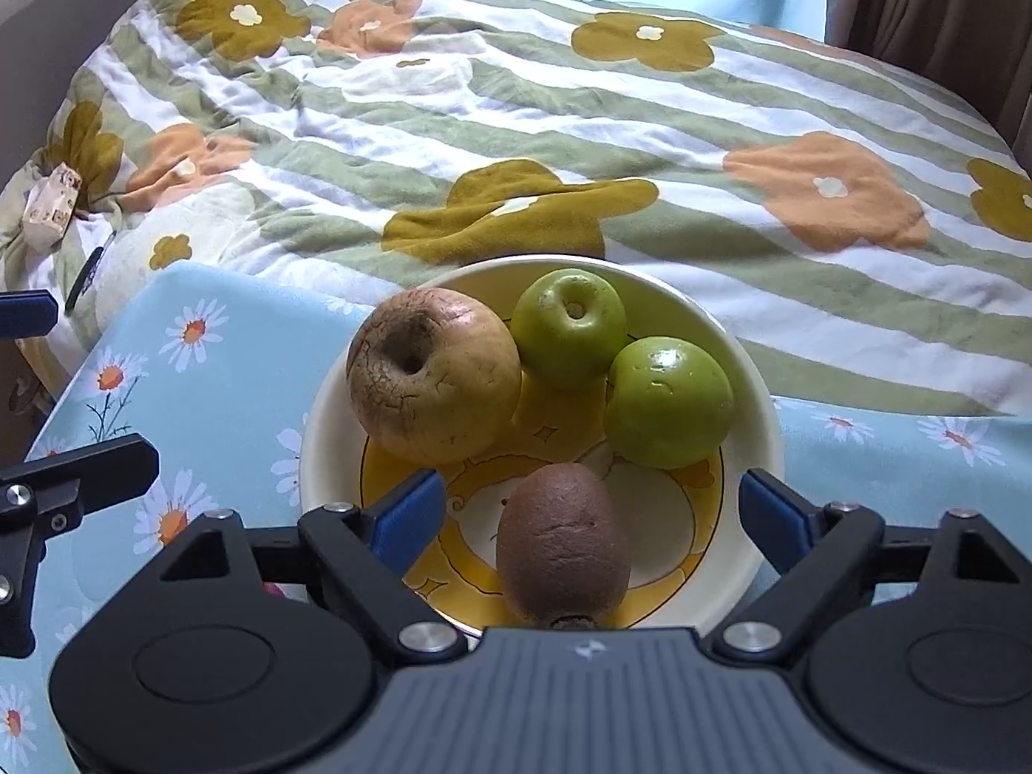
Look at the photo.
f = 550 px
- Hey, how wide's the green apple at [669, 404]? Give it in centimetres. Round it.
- 5 cm
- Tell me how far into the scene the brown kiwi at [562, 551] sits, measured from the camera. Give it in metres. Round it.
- 0.18 m
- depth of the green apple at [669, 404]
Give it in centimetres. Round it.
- 21 cm
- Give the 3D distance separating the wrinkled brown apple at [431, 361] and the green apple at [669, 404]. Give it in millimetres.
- 91 mm
